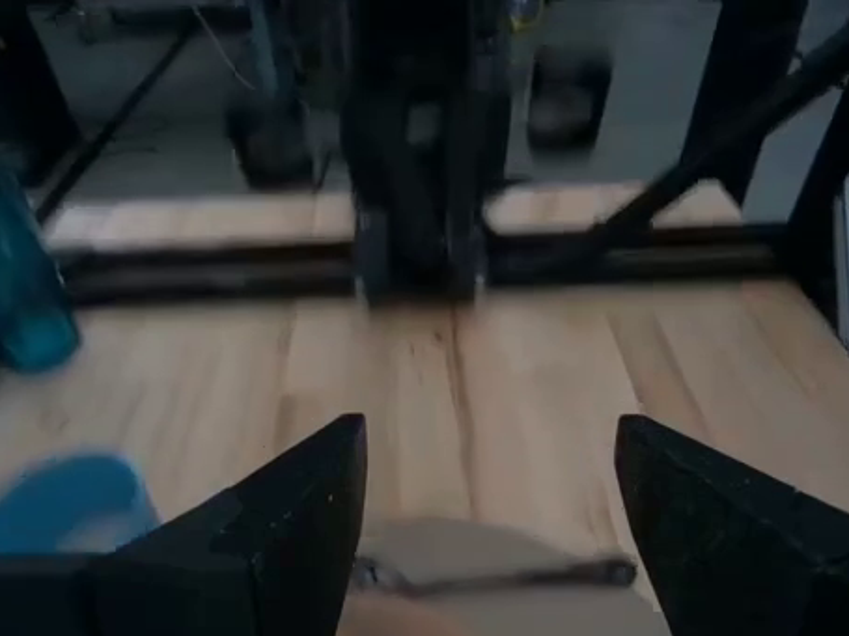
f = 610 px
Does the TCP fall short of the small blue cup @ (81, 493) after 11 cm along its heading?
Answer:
Yes
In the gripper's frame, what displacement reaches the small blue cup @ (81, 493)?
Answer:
20.5 cm left; 12.8 cm down; 17.3 cm forward.
